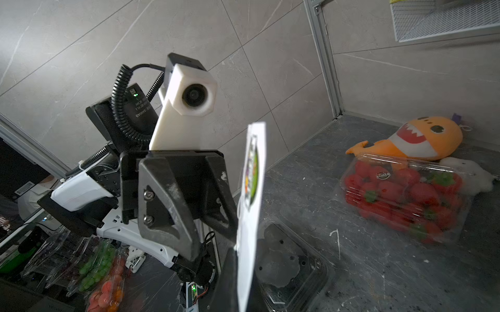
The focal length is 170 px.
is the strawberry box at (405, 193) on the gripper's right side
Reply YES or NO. YES.
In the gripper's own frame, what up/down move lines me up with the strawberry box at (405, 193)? Down by 0.139 m.
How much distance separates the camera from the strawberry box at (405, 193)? 0.365 m.
